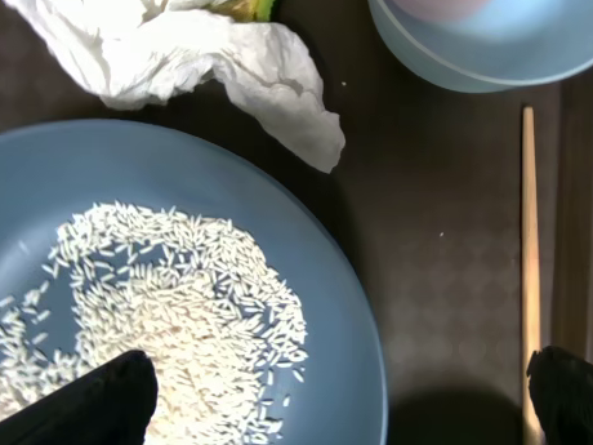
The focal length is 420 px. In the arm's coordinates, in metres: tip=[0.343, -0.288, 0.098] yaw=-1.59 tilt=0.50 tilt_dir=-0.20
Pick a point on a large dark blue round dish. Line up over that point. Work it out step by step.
Large dark blue round dish: pixel (8, 186)
Spot straight below the gripper: (318, 312)
Error right in the picture ~ -0.119 m
Error up in the picture ~ 0.050 m
Picture right, in the arm's axes = (cos(yaw), sin(yaw)) = (cos(-1.59), sin(-1.59)) = (-0.019, -1.000)
Picture up, in the arm's axes = (-sin(yaw), cos(yaw)) = (1.000, -0.019)
Move = error right * picture right + error up * picture up = -0.119 * (-0.019, -1.000) + 0.050 * (1.000, -0.019) = (0.052, 0.118) m
New position = tip + move = (0.343, -0.288) + (0.052, 0.118) = (0.395, -0.170) m
Distance to move = sqrt(0.052**2 + 0.118**2) = 0.129 m
Lined up already (within 0.02 m)? 0.129 >= 0.02, so no
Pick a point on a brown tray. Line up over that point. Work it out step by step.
Brown tray: pixel (415, 204)
Spot straight below the gripper: (318, 312)
Error right in the picture ~ 0.047 m
Error up in the picture ~ 0.047 m
Picture right, in the arm's axes = (cos(yaw), sin(yaw)) = (cos(-1.59), sin(-1.59)) = (-0.019, -1.000)
Picture up, in the arm's axes = (-sin(yaw), cos(yaw)) = (1.000, -0.019)
Move = error right * picture right + error up * picture up = 0.047 * (-0.019, -1.000) + 0.047 * (1.000, -0.019) = (0.046, -0.048) m
New position = tip + move = (0.343, -0.288) + (0.046, -0.048) = (0.389, -0.336) m
Distance to move = sqrt(0.046**2 + (-0.048)**2) = 0.066 m
Lined up already (within 0.02 m)? 0.066 >= 0.02, so no
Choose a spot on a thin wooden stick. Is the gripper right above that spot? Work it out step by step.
Thin wooden stick: pixel (530, 169)
Spot straight below the gripper: (318, 312)
Error right in the picture ~ 0.102 m
Error up in the picture ~ 0.064 m
Picture right, in the arm's axes = (cos(yaw), sin(yaw)) = (cos(-1.59), sin(-1.59)) = (-0.019, -1.000)
Picture up, in the arm's axes = (-sin(yaw), cos(yaw)) = (1.000, -0.019)
Move = error right * picture right + error up * picture up = 0.102 * (-0.019, -1.000) + 0.064 * (1.000, -0.019) = (0.062, -0.103) m
New position = tip + move = (0.343, -0.288) + (0.062, -0.103) = (0.405, -0.391) m
Distance to move = sqrt(0.062**2 + (-0.103)**2) = 0.120 m
Lined up (within 0.02 m)? 0.120 >= 0.02, so no
